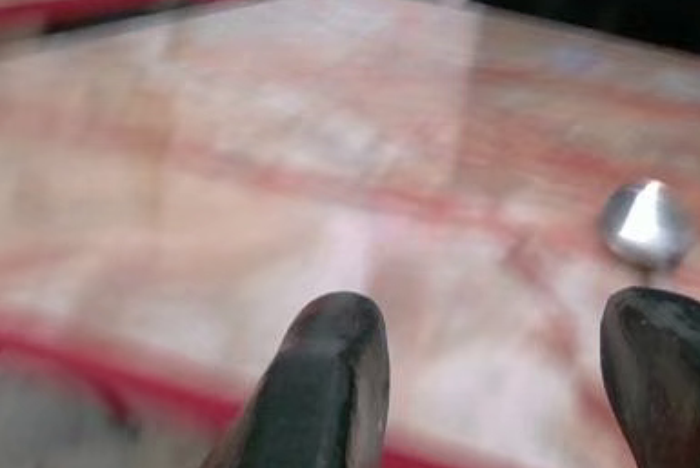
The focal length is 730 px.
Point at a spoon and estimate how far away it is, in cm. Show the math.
Pixel: (646, 226)
Opposite edges: (614, 193), (681, 259)
Span in the image = √((681 − 614)² + (259 − 193)²) = 94 px
Real span ≈ 4.6 cm
Depth = focal length × real span / span in the image = 730 × 4.6 / 94 = 35.7 cm
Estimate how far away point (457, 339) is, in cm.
26.6
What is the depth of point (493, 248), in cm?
33.3
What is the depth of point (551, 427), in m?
0.23
